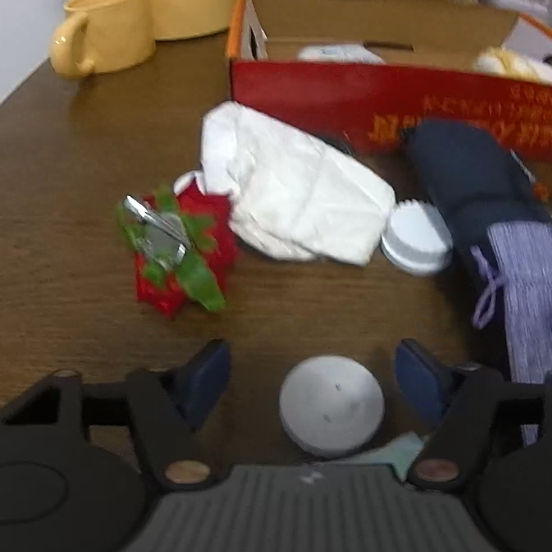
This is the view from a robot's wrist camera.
To find the yellow ceramic mug in a copy of this photo rotated 180 degrees, should you look on the right or left?
right
With pixel x increasing to the right, is the yellow ceramic mug's x-coordinate minus the image centre's x negative or positive?
negative
